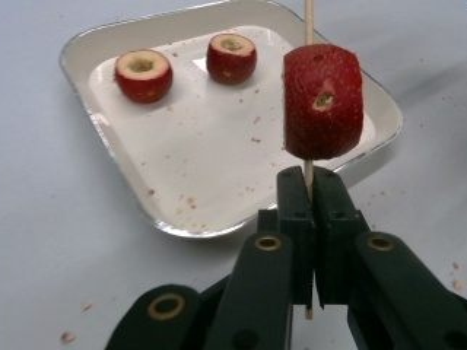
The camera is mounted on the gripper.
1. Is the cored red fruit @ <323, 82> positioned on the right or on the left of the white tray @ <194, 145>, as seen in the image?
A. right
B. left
A
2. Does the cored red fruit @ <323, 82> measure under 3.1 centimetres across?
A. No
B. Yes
B
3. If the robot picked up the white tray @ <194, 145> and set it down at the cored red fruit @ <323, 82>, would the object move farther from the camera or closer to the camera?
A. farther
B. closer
B
